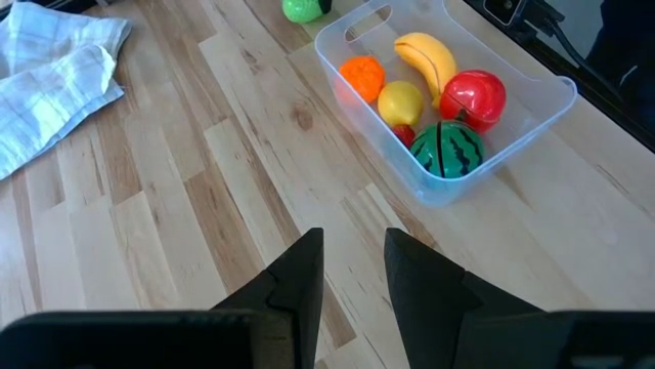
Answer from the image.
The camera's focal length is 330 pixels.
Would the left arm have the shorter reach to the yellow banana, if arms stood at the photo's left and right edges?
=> no
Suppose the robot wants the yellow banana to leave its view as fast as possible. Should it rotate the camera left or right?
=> left
